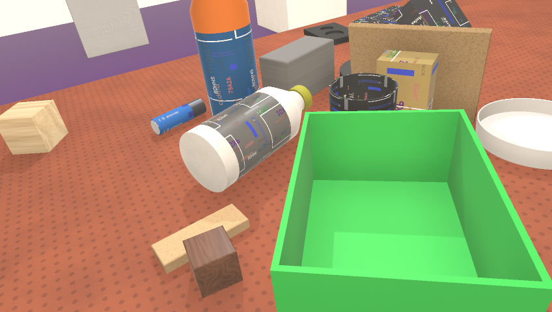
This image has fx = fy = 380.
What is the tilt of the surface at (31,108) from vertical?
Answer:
90°
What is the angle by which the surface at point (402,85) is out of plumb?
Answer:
0°
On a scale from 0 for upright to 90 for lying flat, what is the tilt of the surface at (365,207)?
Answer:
90°
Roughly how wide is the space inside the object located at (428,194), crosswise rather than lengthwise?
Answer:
12 cm
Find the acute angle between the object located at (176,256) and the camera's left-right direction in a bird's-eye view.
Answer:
36°
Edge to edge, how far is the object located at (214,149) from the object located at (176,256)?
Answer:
2 cm
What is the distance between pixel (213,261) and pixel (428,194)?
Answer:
19 cm
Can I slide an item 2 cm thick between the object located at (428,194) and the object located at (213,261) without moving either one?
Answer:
yes
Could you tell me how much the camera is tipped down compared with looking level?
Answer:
33°
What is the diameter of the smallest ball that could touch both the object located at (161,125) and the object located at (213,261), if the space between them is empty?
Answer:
22 cm
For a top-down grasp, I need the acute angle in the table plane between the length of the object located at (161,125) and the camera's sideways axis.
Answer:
46°
